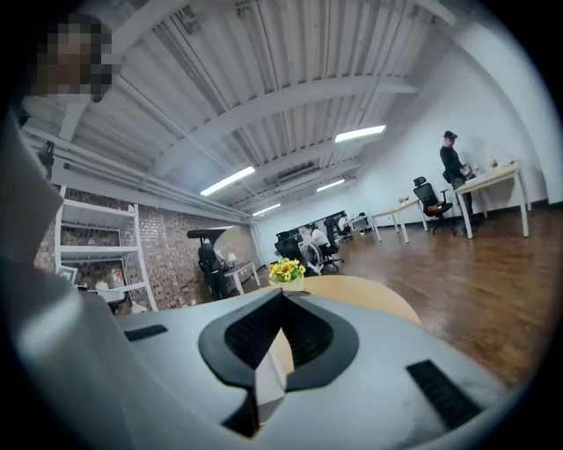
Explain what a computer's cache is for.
A cache keeps frequently used data close at hand so the computer can get it more quickly.
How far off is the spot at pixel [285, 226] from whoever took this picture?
5.48 metres.
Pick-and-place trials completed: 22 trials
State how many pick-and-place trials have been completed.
22 trials have been completed.
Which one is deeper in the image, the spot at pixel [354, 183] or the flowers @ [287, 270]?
The spot at pixel [354, 183].
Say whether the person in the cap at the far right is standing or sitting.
The person in the cap is standing.
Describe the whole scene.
A fisheye view shows a large room with a wooden floor, a ribbed white ceiling and long ceiling lights. A gripper fills the foreground, with yellow flowers on a round table just beyond it. White shelves stand near a brick wall on the left, and people are at desks and tables around the room.
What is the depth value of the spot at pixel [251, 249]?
5.57 metres.
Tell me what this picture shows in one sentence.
It shows a wide workspace with desks, chairs and several people, seen from behind a gripper pointed toward a table with yellow flowers.
